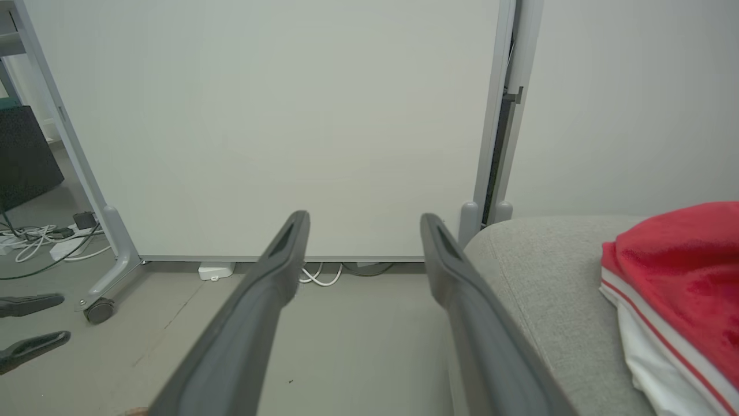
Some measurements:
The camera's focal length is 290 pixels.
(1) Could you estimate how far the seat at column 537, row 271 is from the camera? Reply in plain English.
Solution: The scene depth at the seat at column 537, row 271 is 307 mm.
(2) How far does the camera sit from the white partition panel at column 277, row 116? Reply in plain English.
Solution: The white partition panel at column 277, row 116 lies at roughly 613 mm from the camera.
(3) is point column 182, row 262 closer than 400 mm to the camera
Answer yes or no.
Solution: no
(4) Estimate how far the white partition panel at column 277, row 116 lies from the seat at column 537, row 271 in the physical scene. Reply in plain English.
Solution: The distance separating the seat at column 537, row 271 and the white partition panel at column 277, row 116 is roughly 557 mm.
